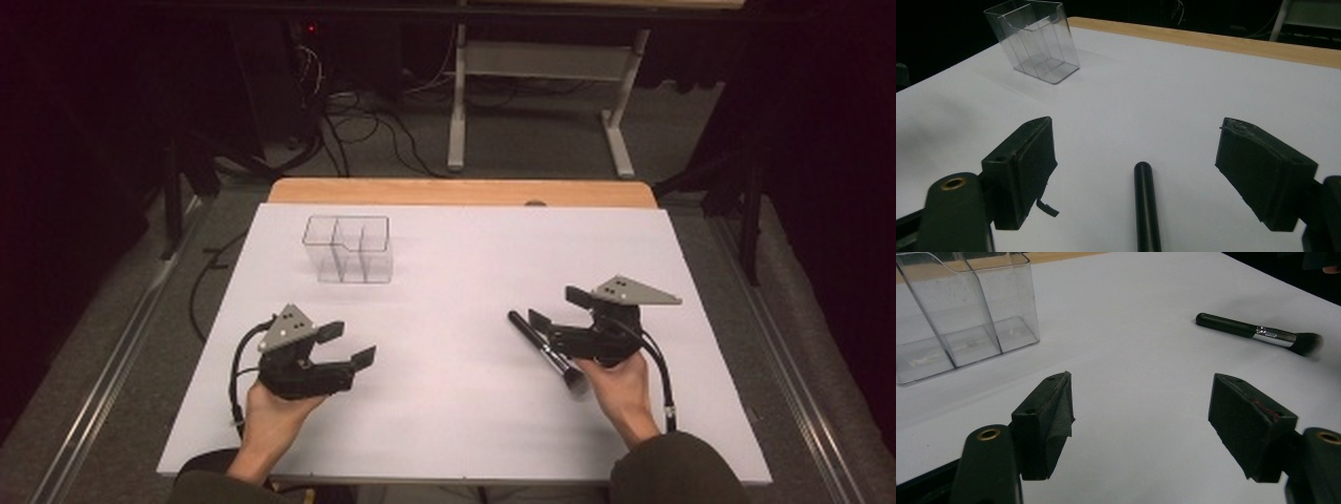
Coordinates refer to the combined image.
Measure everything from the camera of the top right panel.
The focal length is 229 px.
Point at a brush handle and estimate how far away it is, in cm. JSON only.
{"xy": [1146, 205], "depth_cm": 17.5}
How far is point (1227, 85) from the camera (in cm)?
28.9
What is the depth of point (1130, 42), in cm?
41.8
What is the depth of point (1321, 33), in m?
1.405
